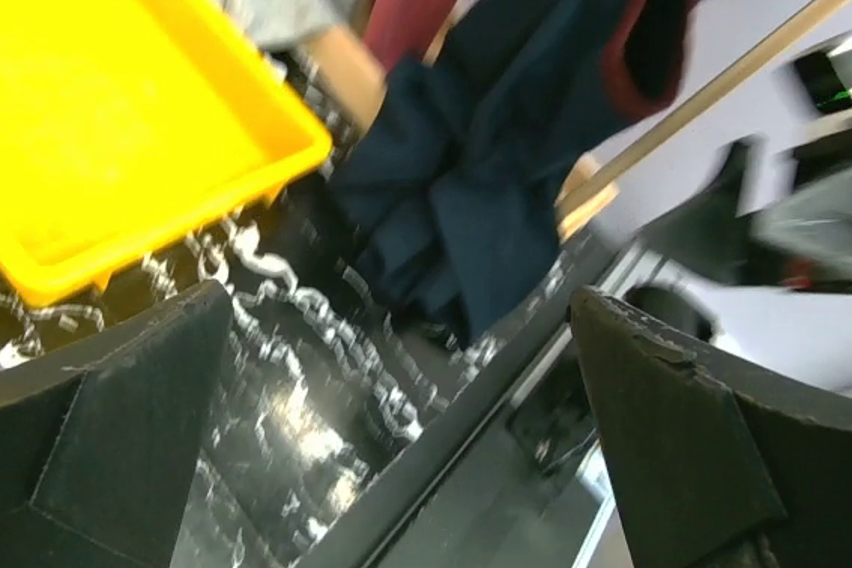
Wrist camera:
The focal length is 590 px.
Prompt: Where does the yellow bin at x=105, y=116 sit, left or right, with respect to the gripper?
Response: left

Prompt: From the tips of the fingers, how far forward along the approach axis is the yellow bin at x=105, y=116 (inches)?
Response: 10 in

